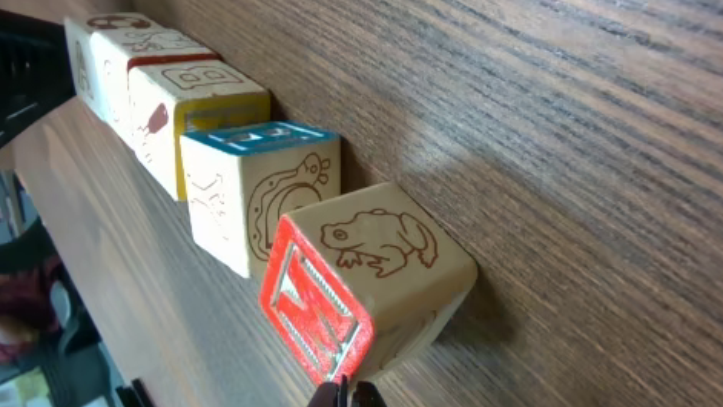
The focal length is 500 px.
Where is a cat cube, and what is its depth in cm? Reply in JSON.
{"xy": [194, 95], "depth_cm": 13.1}
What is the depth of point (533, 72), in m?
0.083
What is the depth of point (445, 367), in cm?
11.9
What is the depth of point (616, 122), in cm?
7.5
